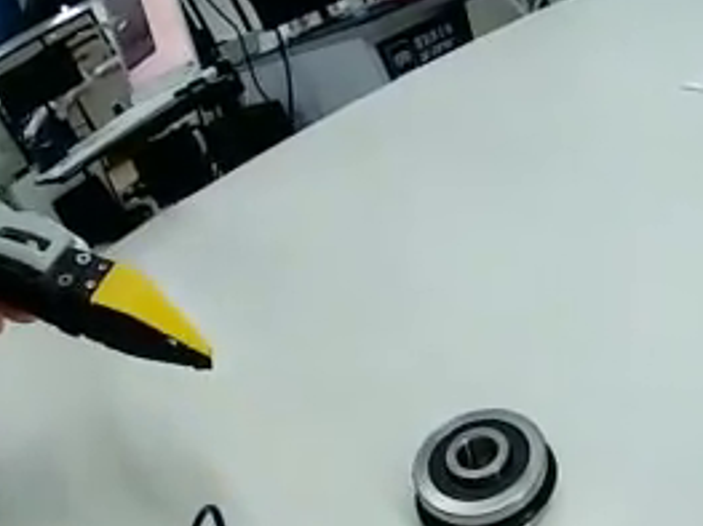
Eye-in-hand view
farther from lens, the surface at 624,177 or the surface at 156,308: the surface at 624,177
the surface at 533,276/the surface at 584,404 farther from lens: the surface at 533,276
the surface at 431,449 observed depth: 6.7 in
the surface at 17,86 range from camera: 111.8 in
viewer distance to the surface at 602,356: 8.0 in
